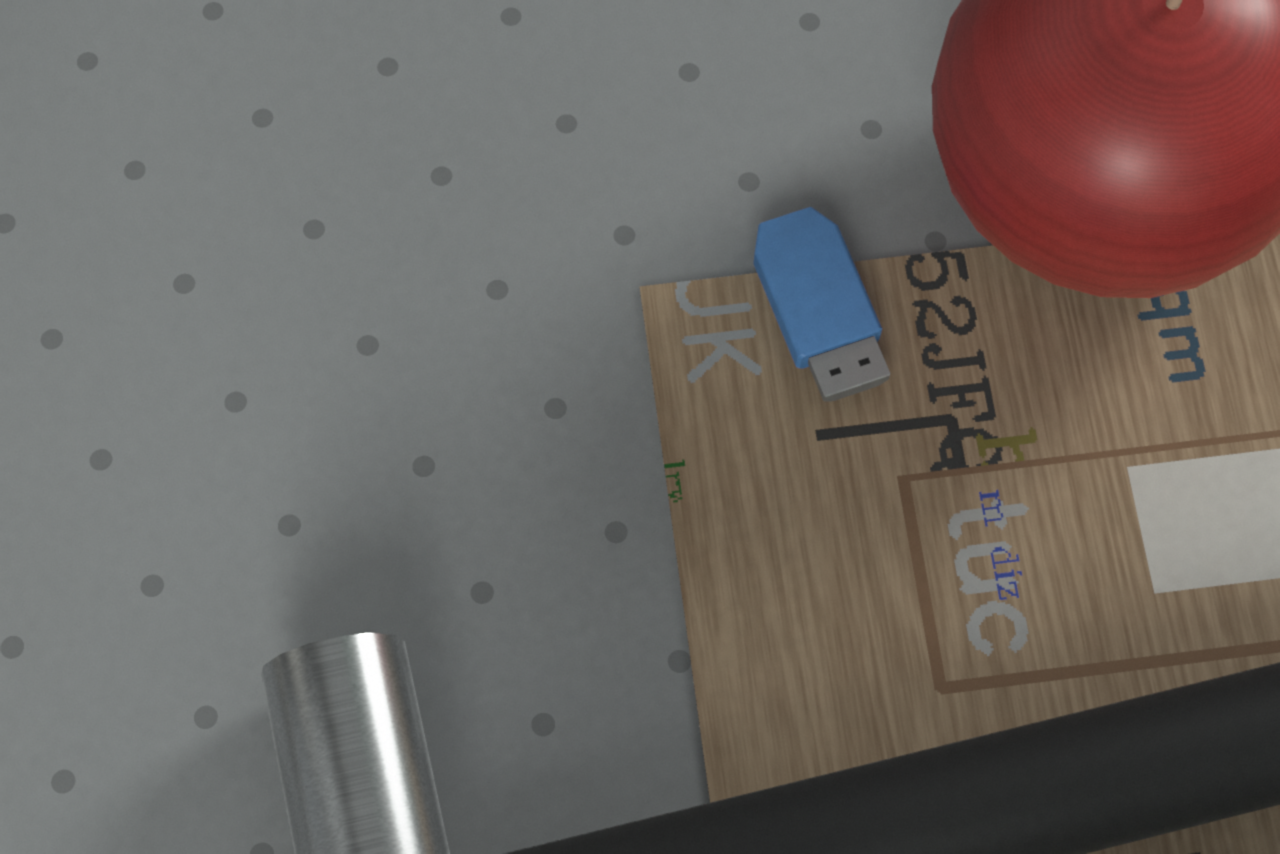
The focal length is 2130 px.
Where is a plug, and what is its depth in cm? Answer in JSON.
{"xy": [820, 303], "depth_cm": 42.4}
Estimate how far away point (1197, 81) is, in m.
0.37
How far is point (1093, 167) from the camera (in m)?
0.38
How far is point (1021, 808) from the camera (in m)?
0.37
